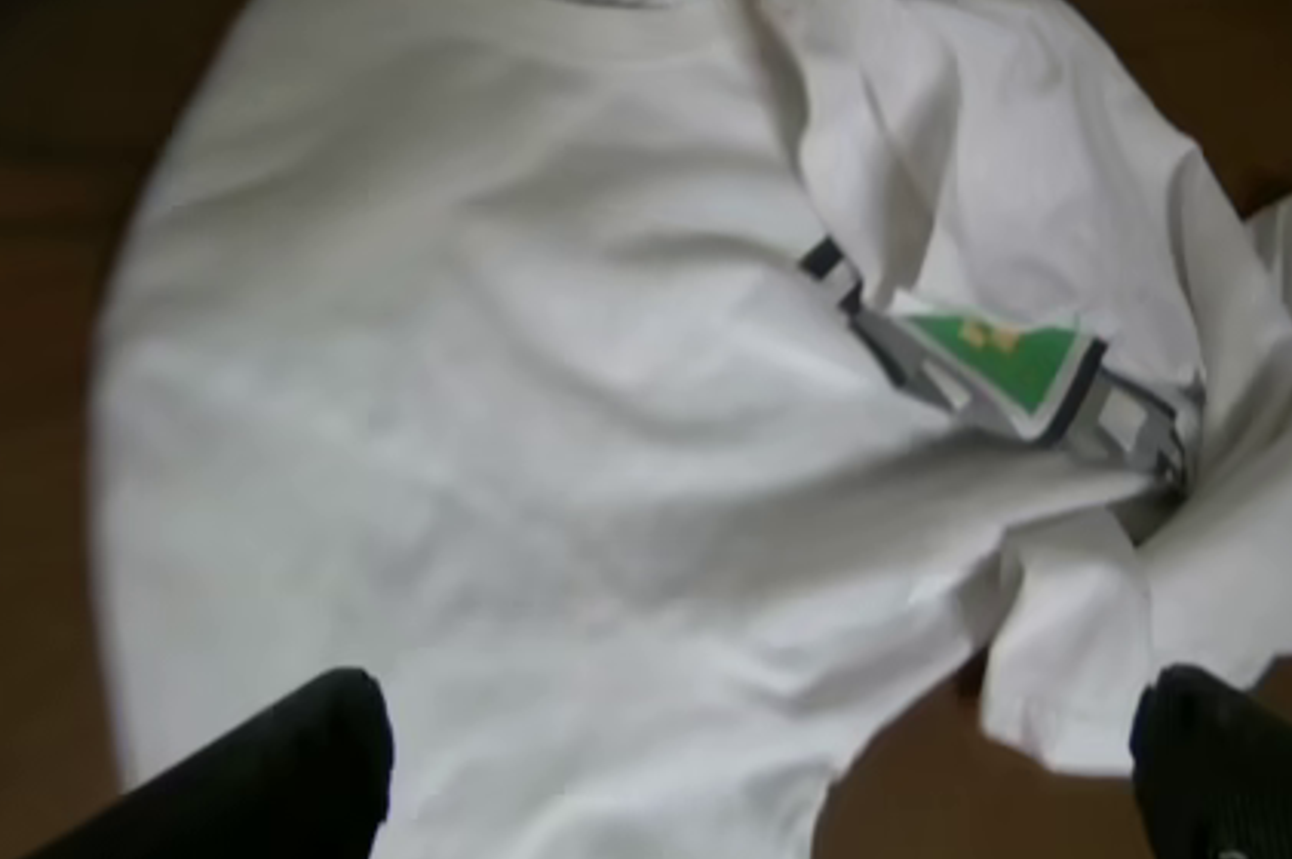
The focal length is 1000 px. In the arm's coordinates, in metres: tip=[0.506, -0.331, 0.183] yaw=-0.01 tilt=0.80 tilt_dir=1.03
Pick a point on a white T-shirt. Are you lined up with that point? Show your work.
White T-shirt: pixel (520, 458)
Where the gripper would land if lowered straight down: (436, 626)
Gap right in the image ≈ 0.018 m
Gap up in the image ≈ 0.043 m
Image right, in the arm's axes = (cos(yaw), sin(yaw)) = (cos(-0.01), sin(-0.01)) = (1.000, -0.010)
Image up, in the arm's axes = (-sin(yaw), cos(yaw)) = (0.010, 1.000)
Move = gap right · image right + gap up · image up = 0.018 · (1.000, -0.010) + 0.043 · (0.010, 1.000) = (0.018, 0.043) m
Target = tip + move = (0.506, -0.331) + (0.018, 0.043) = (0.524, -0.288) m
Distance to move = √(0.018² + 0.043²) = 0.047 m
Lined up (within 0.02 m)? 0.047 ≥ 0.02, so no
